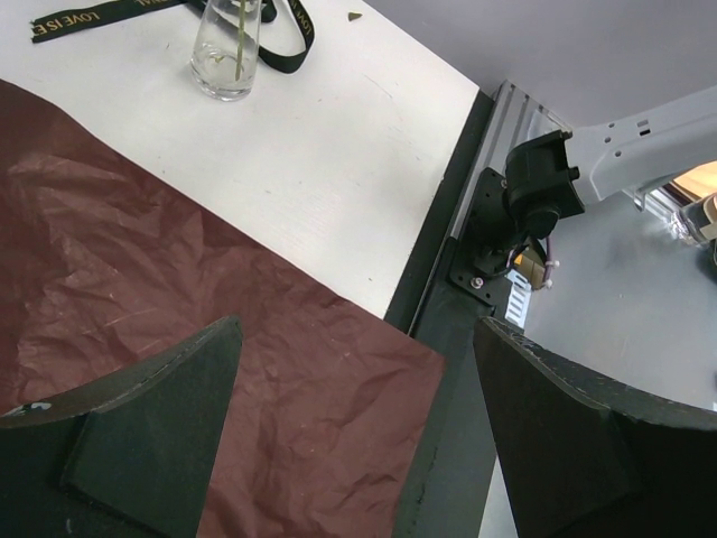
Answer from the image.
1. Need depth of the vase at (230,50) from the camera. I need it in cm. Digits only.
44.4
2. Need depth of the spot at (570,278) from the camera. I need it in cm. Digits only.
59.9
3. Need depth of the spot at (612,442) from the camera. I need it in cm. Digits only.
6.9
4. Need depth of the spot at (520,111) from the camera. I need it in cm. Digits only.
69.7
